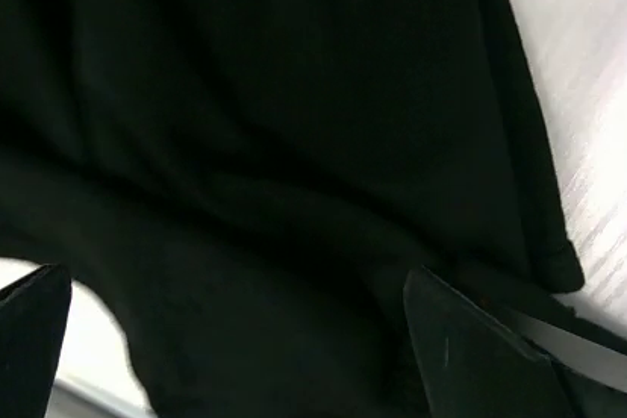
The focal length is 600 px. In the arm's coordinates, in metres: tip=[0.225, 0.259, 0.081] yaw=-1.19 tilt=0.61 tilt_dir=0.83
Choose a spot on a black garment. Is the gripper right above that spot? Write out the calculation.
Black garment: at (217, 71)
Spot straight below the gripper: (280, 215)
Offset right in the picture ≈ -0.018 m
Offset up in the picture ≈ 0.046 m
Picture right, in the arm's axes = (cos(yaw), sin(yaw)) = (cos(-1.19), sin(-1.19)) = (0.372, -0.928)
Picture up, in the arm's axes = (-sin(yaw), cos(yaw)) = (0.928, 0.372)
Move = offset right · picture right + offset up · picture up = -0.018 · (0.372, -0.928) + 0.046 · (0.928, 0.372) = (0.036, 0.034) m
Goal = tip + move = (0.225, 0.259) + (0.036, 0.034) = (0.261, 0.293) m
Length of the move = √(0.036² + 0.034²) = 0.050 m
Lined up (within 0.02 m)? 0.050 ≥ 0.02, so no
